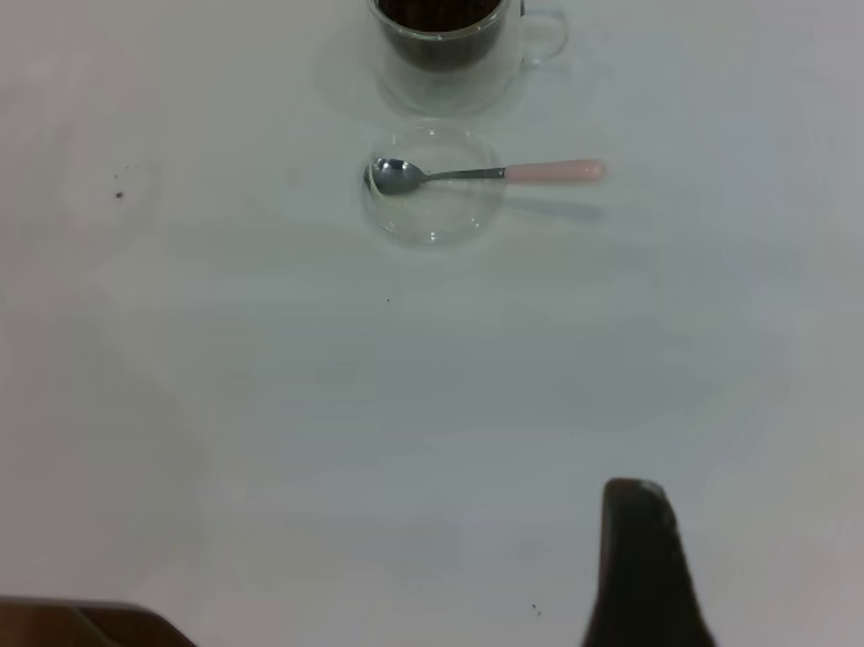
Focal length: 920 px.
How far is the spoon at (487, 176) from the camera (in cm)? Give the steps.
Real size ~ 14.6 cm
Edge pixels: (363, 176), (602, 176)
Size in pixels = 602 - 363 = 239 px
Distance from the camera = focal length * real size / size in pixels = 920 * 14.6 / 239 = 56.2 cm
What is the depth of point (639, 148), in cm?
57.7
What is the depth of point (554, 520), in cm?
46.6
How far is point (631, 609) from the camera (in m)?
0.093
